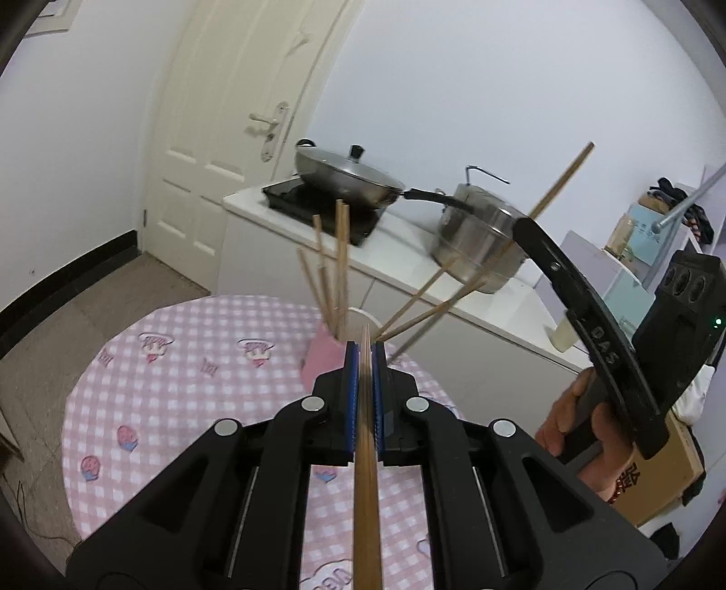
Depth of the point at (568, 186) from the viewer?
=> Roughly 82.4 cm
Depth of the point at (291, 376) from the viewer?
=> Roughly 36.4 cm
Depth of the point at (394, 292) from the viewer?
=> Roughly 60.0 cm
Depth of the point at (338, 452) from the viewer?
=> Roughly 6.4 cm
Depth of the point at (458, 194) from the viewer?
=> Roughly 70.0 cm
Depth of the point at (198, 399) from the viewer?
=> Roughly 27.1 cm
